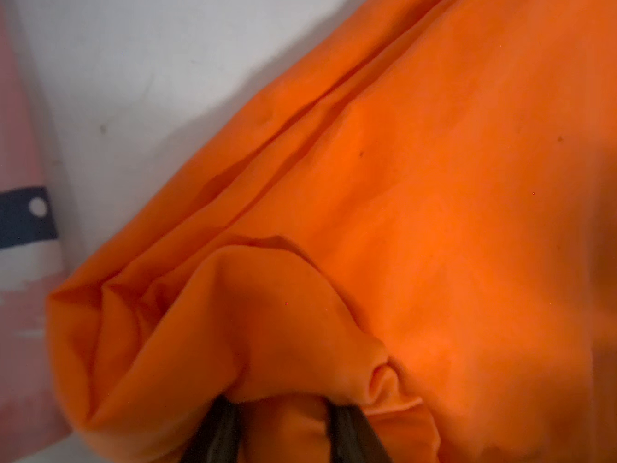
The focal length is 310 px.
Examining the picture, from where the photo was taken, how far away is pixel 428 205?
0.351 feet

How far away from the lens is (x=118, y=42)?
0.075m

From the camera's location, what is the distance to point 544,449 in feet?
0.436

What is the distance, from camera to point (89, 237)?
7.6cm

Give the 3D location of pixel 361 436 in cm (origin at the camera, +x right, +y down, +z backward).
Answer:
(1.3, 4.6, -7.6)

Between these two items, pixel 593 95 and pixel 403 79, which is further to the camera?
pixel 593 95

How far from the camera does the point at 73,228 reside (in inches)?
2.94

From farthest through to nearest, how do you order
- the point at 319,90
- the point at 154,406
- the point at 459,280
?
the point at 459,280
the point at 319,90
the point at 154,406

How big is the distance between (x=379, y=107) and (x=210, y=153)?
5.3cm

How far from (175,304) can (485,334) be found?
0.110 meters

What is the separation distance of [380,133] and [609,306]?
4.98 inches

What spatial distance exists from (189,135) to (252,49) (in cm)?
3.0

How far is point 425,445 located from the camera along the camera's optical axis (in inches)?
4.06

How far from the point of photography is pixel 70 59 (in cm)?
7.1

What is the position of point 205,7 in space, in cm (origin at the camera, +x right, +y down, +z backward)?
(-2.9, -5.7, -8.3)

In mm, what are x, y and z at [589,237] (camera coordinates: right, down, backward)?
(113, 2, -134)

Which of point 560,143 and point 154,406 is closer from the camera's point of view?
point 154,406

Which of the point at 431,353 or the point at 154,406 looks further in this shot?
the point at 431,353

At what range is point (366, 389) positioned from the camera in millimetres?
84

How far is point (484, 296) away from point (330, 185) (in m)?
0.073

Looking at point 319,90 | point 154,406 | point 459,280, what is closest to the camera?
point 154,406

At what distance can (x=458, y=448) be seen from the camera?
0.118m

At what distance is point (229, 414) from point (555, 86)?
157 millimetres
